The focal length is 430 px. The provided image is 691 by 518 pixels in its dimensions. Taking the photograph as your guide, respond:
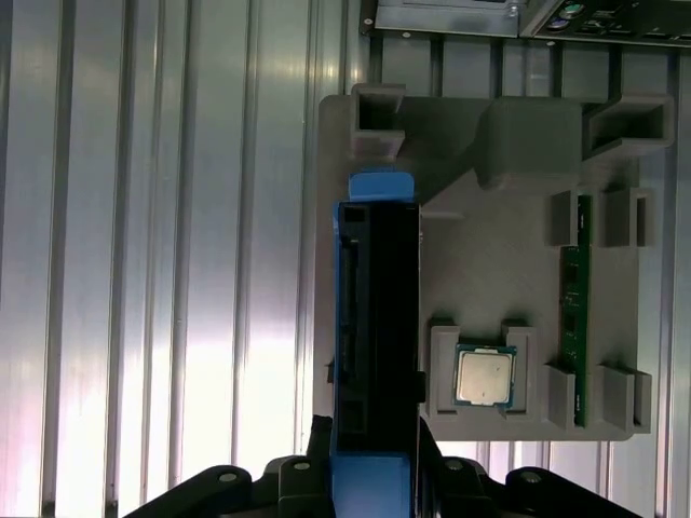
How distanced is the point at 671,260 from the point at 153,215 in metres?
0.341

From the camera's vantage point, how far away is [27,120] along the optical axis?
27.0cm

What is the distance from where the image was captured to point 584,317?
0.246 m

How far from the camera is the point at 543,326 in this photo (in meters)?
0.272

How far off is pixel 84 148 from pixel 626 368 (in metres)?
0.374

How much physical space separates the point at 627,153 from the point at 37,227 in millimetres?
367

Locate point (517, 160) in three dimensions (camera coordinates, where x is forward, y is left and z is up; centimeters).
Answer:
(13.1, -5.3, 3.2)

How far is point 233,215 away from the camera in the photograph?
10.79 inches

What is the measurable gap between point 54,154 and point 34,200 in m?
0.032

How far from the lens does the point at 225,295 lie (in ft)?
0.899

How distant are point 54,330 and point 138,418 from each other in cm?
7.8

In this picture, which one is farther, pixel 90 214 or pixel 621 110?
pixel 90 214

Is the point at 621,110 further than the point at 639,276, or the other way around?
the point at 639,276

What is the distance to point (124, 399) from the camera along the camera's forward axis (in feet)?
0.895

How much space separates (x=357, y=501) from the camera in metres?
0.116

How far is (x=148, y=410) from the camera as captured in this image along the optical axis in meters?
0.273

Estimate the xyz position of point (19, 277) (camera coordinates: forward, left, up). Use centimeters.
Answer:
(27.1, 20.9, -0.9)

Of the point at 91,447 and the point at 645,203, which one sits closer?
the point at 645,203

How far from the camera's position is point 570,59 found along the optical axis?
0.914 ft

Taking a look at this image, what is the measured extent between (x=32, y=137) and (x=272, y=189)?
0.157 metres

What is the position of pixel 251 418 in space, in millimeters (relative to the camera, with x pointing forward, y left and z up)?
(275, 61, -100)
